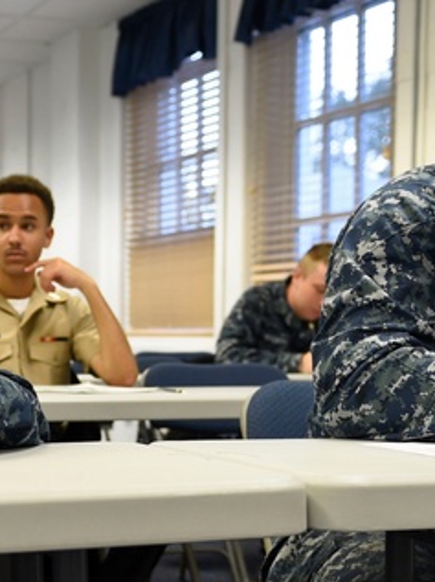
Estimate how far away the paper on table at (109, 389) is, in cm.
272.8
